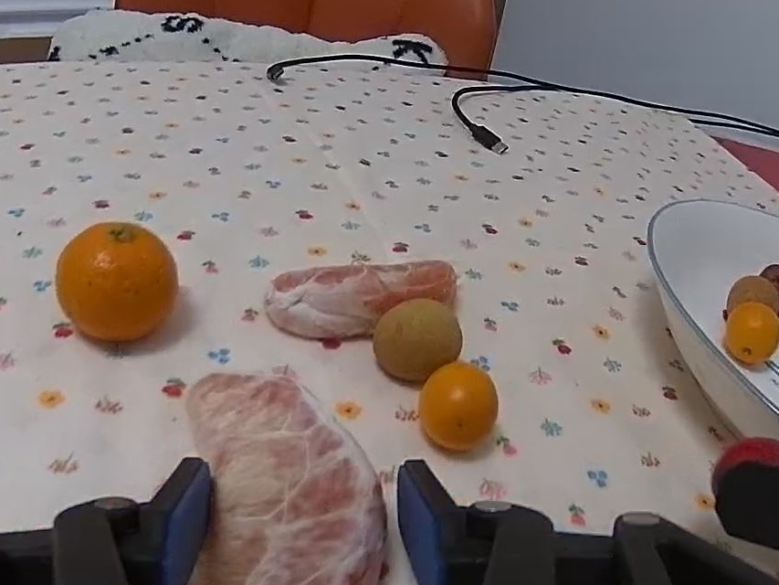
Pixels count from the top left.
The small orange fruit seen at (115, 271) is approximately 1.5 inches in width.
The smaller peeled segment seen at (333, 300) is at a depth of 8.6 inches.
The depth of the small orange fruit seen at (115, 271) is 7.7 inches.
